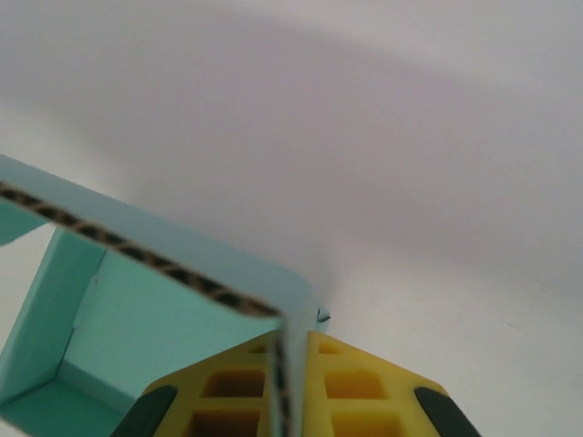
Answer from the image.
| the spot at 120,157 range from camera (cm) | 24.3 |
| Euclidean distance the spot at 52,131 to the spot at 171,137 (cm) | 8.6 |
| the spot at 533,207 camera range (cm) | 22.7 |
| camera-to-spot at 52,131 distance (cm) | 24.8 |
| camera range to the spot at 432,250 (cm) | 22.4 |
| 3D dist the spot at 260,47 to the spot at 432,250 (cm) | 18.3 |
| the spot at 171,137 z distance from camera (cm) | 24.4 |
